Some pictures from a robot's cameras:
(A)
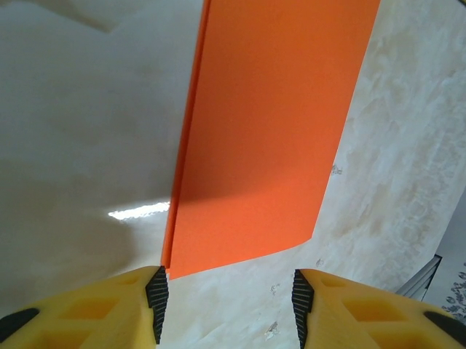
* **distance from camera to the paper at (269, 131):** 12.0 cm
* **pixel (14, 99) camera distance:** 6.4 cm
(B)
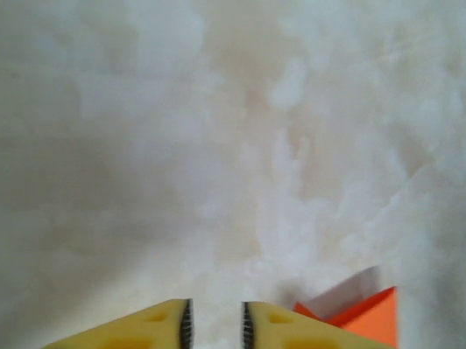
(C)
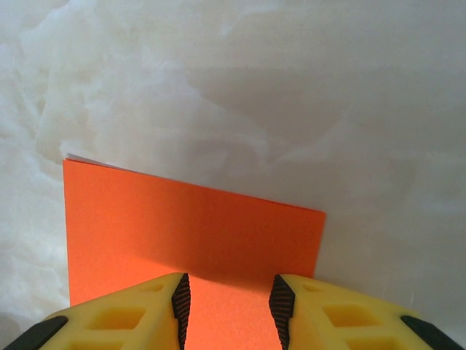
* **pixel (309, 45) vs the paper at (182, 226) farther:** The paper at (182, 226)
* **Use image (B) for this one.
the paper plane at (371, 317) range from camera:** 16.2 cm
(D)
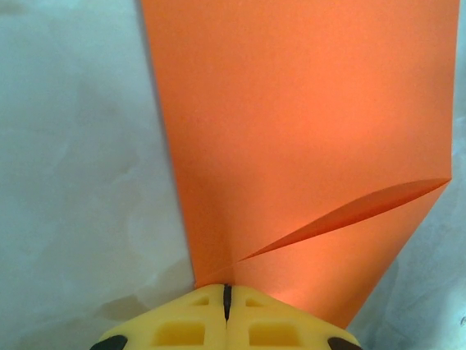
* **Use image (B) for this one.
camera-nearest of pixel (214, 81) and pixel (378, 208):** Pixel (214, 81)
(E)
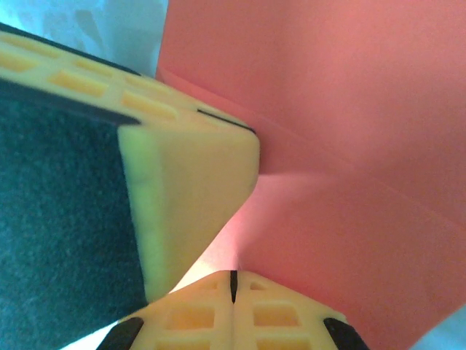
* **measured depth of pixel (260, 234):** 8.6 cm
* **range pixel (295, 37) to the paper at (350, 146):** 2.7 cm
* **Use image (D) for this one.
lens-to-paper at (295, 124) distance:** 8.7 cm
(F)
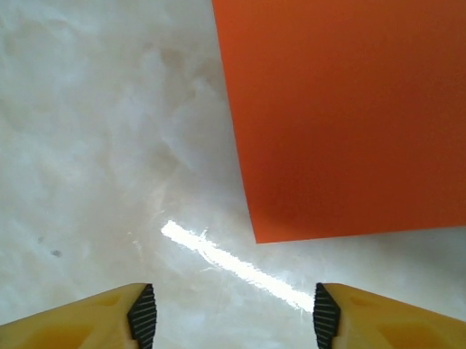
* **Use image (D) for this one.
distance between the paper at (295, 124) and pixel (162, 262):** 5.0 cm
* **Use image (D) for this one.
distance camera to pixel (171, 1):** 6.6 cm
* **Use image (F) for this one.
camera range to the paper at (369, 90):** 10.9 cm
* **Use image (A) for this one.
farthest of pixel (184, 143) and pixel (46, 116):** Pixel (184, 143)
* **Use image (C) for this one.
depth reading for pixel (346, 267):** 8.4 cm
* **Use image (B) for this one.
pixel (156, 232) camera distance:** 10.9 cm
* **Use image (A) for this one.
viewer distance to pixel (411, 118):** 21.6 cm
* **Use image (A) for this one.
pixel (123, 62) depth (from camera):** 7.5 cm
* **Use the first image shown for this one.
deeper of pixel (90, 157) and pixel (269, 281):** Pixel (269, 281)
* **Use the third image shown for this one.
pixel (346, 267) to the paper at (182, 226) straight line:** 5.4 cm
